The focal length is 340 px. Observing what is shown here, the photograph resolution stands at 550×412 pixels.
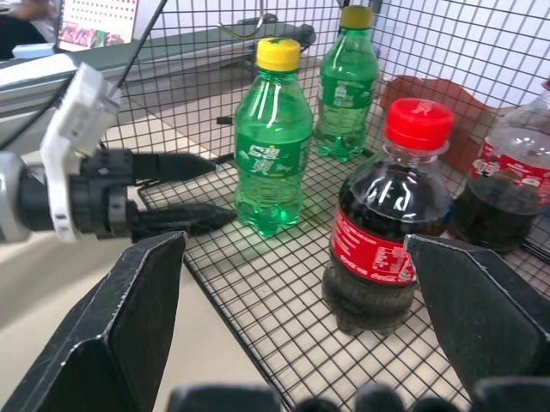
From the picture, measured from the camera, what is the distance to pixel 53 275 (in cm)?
26.3

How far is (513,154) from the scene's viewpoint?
240 mm

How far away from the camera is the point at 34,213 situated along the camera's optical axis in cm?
22.3

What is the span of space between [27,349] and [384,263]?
0.235 metres

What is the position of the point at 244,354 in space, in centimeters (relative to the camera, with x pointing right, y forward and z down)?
(-1.7, 22.2, 9.8)

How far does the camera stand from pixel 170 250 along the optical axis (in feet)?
0.294

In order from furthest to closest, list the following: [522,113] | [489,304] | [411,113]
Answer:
[522,113]
[411,113]
[489,304]

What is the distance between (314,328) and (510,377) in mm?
186

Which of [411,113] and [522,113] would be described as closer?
[411,113]

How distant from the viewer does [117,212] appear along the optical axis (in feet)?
0.748

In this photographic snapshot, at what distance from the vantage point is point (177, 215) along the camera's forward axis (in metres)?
0.275

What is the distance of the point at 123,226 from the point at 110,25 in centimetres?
98.4

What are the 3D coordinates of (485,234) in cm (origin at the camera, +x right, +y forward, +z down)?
(18.3, 28.8, 2.5)

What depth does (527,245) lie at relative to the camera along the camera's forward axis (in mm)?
309

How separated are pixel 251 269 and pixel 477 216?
0.196 m

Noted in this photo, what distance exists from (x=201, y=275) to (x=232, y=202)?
9.8 cm

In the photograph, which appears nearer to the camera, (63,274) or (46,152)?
(46,152)

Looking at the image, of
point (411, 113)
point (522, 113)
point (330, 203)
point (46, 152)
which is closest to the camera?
point (411, 113)

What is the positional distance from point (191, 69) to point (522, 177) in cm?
46.8

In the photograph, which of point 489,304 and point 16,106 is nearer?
point 489,304

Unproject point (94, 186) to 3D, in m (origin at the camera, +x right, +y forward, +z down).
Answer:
(-0.119, 0.228, -0.013)

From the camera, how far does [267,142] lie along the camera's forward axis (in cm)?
25.5

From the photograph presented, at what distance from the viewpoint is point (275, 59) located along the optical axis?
0.781 ft
